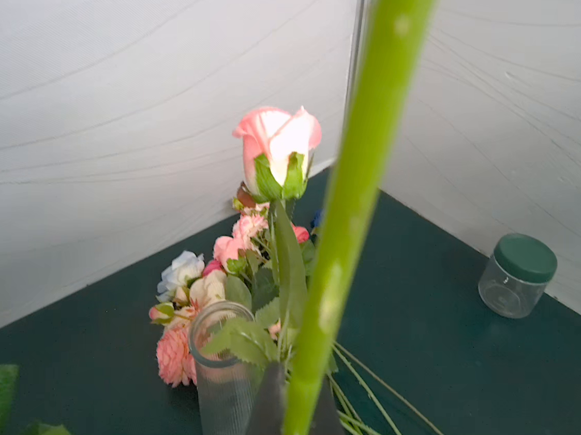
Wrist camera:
From the camera, how far is the coral bloom @ (177, 364)?

Around 18.0 inches.

Give me the longest visible dimension of the green-lidded jar @ (522, 265).

Around 5.1 inches.

Is the green-lidded jar @ (522, 265) or the vase the nearer one?

The vase.

Estimate the true distance between the green-lidded jar @ (522, 265) and the vase @ (228, 379).

Around 18.0 inches.

